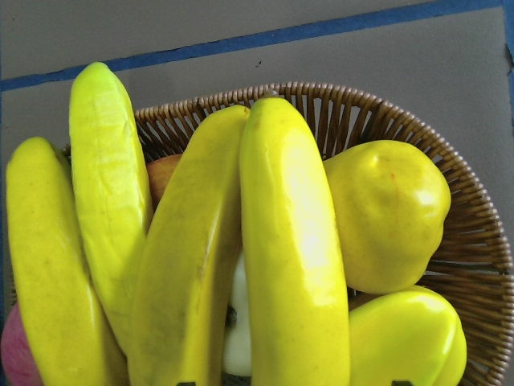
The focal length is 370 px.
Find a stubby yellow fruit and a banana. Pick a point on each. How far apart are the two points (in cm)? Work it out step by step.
Stubby yellow fruit: pixel (391, 195), depth ~ 16.1 cm
Banana: pixel (75, 350), depth ~ 17.4 cm
Offset across the image ~ 16.1 cm
Depth offset = 17.4 - 16.1 = 1.3 cm
Total distance = sqrt(offset across the image**2 + depth offset**2) = sqrt(16.1**2 + 1.3**2) = 16.2 cm
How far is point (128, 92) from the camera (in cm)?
29.2
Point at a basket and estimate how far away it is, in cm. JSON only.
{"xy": [468, 271], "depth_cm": 20.1}
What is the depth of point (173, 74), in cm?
28.2
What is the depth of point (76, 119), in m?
0.20
